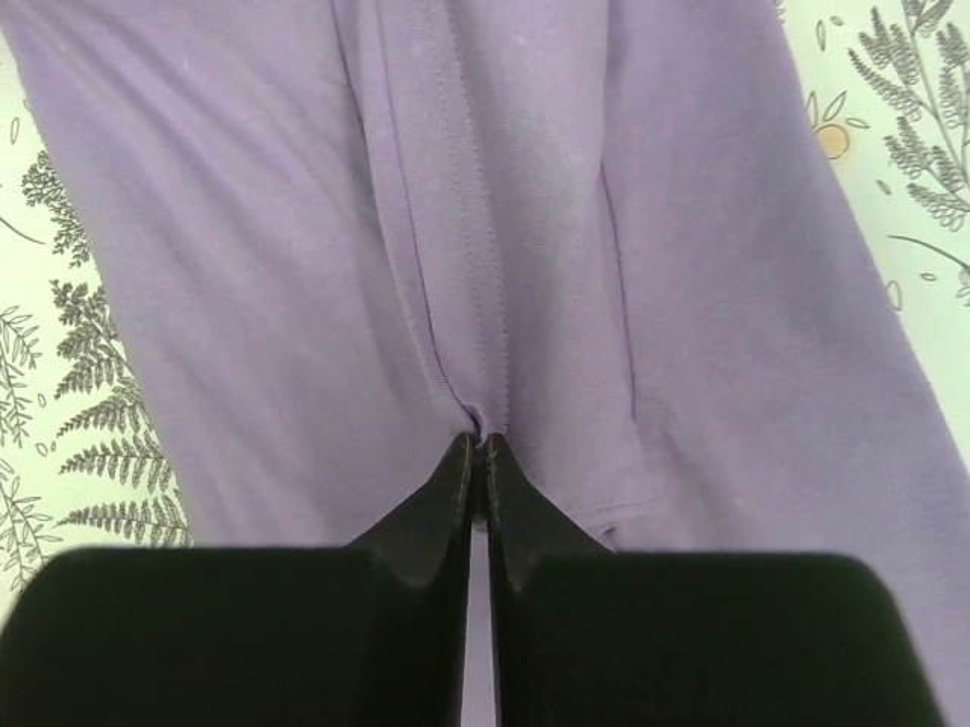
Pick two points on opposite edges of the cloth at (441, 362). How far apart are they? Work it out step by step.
Physical size ~ 25.0 cm
Endpoints: (132, 362), (916, 362)
Size in pixels = 916 - 132 = 784 px
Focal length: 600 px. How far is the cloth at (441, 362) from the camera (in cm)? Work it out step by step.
Depth = focal length * physical size / size in pixels = 600 * 25.0 / 784 = 19.1 cm
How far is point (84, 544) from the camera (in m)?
0.200
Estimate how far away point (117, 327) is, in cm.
20.1
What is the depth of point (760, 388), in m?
0.180
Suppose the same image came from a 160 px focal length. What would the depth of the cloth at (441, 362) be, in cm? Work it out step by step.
Depth = focal length * physical size / size in pixels = 160 * 25.0 / 784 = 5.1 cm
